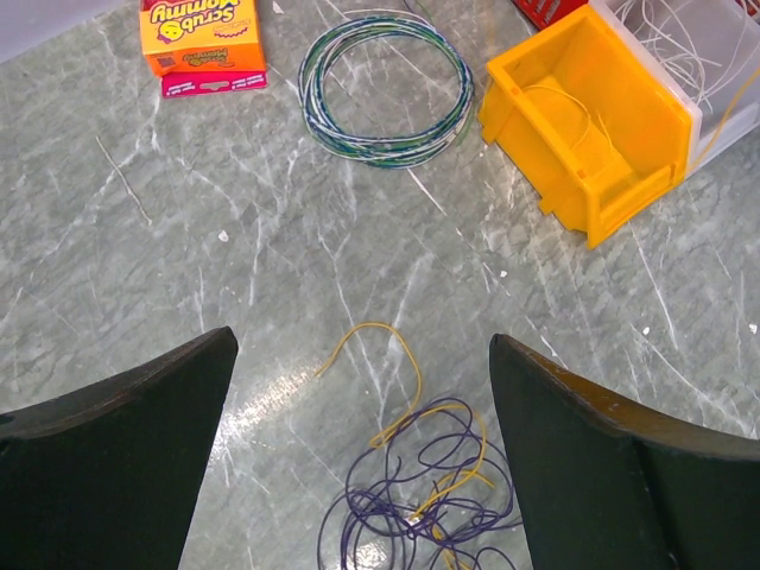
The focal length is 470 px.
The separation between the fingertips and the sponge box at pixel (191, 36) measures 0.401 m.
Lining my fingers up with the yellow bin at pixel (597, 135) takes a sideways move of 0.224 m to the right.
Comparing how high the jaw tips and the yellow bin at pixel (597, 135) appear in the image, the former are lower.
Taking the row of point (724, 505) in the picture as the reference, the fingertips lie above it.
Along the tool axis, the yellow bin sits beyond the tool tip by 0.339 m.
